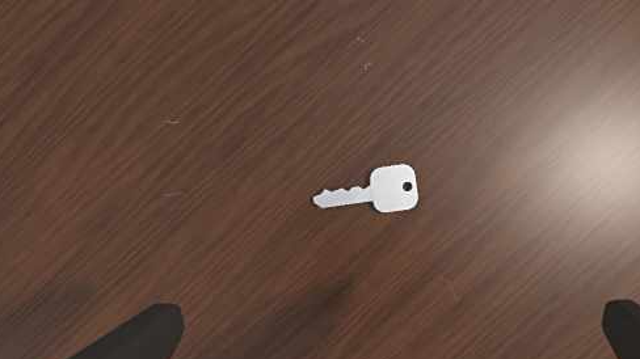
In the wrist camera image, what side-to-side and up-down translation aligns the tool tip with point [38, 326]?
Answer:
Left: 14.3 cm and down: 5.6 cm
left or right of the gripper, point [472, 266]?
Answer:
Right
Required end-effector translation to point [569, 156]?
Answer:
Right: 7.4 cm, up: 0.5 cm and forward: 10.7 cm
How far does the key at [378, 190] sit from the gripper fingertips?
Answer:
Approx. 9.6 cm
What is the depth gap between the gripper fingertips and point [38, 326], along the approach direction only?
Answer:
Approx. 7.5 cm
